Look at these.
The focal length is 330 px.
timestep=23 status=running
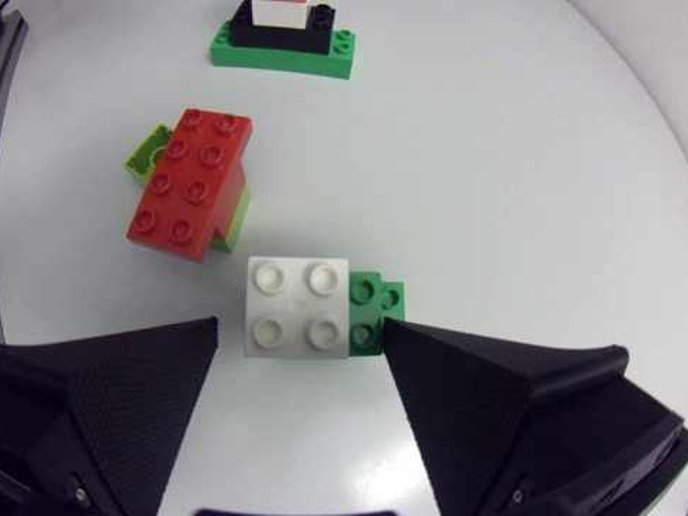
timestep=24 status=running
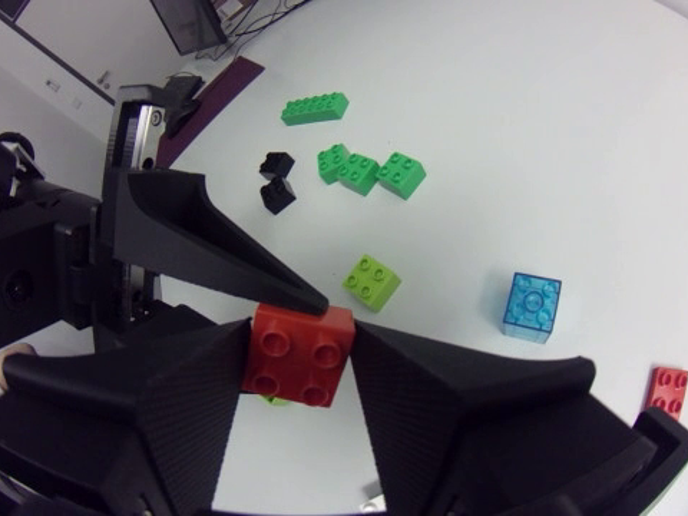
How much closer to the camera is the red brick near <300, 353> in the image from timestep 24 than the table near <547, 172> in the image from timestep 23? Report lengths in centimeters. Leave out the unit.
9.0
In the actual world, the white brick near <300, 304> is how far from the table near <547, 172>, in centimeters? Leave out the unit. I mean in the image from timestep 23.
21.2
